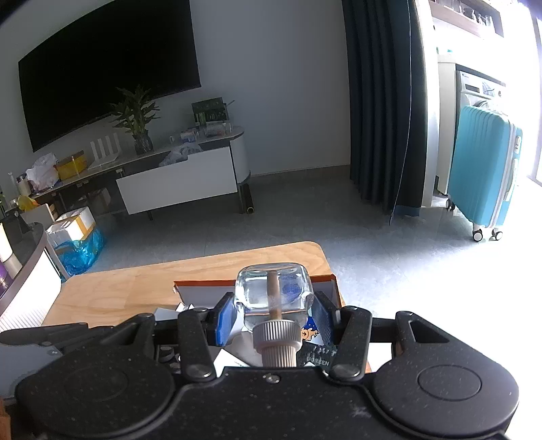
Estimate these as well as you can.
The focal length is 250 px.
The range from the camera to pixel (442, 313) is 0.653 meters.
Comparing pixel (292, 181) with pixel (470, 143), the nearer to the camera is pixel (470, 143).
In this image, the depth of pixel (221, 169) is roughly 1.045 meters.
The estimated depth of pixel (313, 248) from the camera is 0.418 meters.
